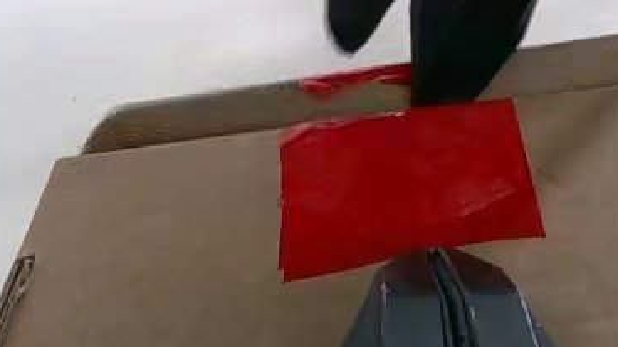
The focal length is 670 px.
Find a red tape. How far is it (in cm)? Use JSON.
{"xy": [393, 185], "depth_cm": 12.1}
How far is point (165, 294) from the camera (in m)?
0.115
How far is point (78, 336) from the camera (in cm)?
11.3
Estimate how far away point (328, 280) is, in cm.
11.1
